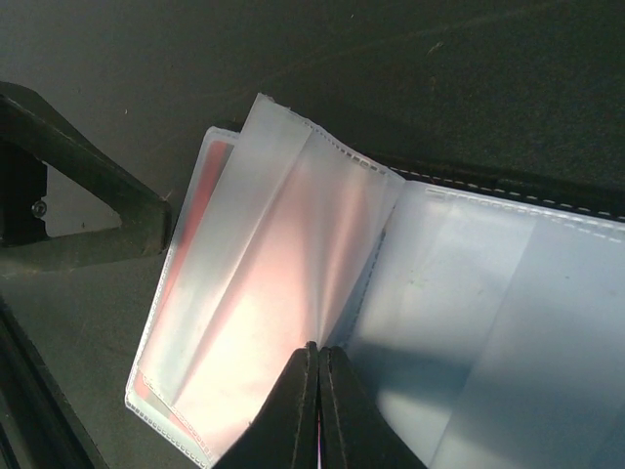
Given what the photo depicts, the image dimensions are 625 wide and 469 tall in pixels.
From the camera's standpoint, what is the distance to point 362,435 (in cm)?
5.5

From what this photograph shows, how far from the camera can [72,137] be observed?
0.368 feet

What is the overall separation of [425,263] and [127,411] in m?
0.137

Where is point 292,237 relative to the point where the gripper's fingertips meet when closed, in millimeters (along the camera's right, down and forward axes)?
(-7, -33, 2)

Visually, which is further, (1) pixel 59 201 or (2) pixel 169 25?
(1) pixel 59 201

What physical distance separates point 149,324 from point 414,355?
0.082 meters

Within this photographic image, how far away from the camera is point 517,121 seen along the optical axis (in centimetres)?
8.4

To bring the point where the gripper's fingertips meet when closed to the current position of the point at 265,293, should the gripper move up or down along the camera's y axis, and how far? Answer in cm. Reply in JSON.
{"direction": "up", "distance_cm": 1.8}

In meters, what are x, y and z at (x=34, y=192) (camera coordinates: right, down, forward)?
(-0.097, -0.015, 0.134)

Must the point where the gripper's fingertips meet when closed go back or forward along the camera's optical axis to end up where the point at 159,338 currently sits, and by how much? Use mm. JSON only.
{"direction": "forward", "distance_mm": 21}

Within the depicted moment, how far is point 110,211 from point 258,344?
11.8cm

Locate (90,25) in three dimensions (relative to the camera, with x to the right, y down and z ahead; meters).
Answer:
(-0.126, -0.121, 0.218)

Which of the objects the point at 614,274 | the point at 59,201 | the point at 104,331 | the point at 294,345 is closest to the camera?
the point at 614,274

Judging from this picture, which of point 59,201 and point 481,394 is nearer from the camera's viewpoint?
point 481,394

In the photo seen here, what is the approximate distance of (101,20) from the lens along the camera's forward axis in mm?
211

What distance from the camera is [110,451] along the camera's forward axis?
15.6 centimetres

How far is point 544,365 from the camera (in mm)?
72

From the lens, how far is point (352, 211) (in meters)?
0.092

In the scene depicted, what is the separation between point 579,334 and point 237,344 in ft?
0.258

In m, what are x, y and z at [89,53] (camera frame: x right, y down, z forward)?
(-0.124, -0.104, 0.215)

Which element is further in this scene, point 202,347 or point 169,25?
point 169,25

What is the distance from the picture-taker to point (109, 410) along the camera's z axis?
160mm

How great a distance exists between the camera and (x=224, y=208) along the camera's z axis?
0.354 feet

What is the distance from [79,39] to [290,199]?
0.691ft

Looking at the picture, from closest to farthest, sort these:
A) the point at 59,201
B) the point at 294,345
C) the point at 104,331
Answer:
the point at 294,345 → the point at 104,331 → the point at 59,201

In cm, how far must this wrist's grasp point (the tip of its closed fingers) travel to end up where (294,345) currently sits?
0.9

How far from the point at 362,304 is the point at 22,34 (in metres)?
0.341
